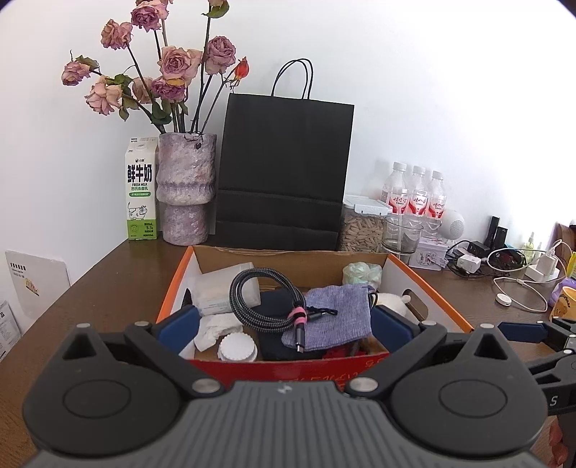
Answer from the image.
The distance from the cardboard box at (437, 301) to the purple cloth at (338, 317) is 0.141 meters.
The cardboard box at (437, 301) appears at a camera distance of 0.310 meters.
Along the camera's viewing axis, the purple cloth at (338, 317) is 0.298 meters out.
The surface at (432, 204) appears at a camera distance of 0.623 meters.
